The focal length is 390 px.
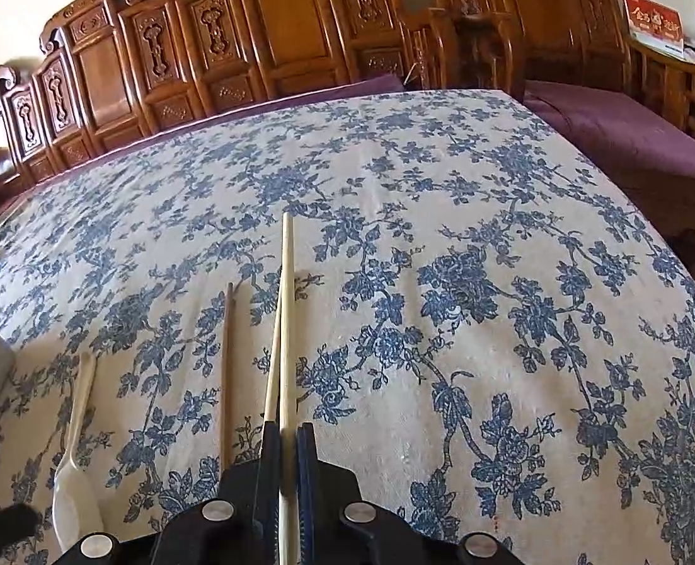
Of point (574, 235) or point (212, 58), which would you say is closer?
point (574, 235)

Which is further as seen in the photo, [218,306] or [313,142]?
[313,142]

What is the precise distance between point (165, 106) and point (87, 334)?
1202 mm

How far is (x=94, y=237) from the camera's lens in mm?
375

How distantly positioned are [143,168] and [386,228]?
1.427ft

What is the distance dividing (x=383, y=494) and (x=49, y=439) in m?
0.206

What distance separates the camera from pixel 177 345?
22.2cm

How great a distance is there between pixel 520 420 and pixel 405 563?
120 mm

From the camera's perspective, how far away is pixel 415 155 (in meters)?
0.376

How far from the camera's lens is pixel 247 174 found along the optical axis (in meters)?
0.401

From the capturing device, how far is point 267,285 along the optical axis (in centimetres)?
25.4

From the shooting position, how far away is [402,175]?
344 millimetres

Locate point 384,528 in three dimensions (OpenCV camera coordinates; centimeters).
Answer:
(1.0, 5.1, 7.0)

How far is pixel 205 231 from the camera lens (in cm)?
32.3

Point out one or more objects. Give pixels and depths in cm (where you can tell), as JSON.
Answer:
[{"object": "pale chopstick", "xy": [287, 318]}, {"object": "tablecloth", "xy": [510, 243], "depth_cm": 25.3}]

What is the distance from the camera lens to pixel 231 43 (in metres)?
1.055

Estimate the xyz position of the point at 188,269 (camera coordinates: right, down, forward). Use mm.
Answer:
(-122, -12, 283)
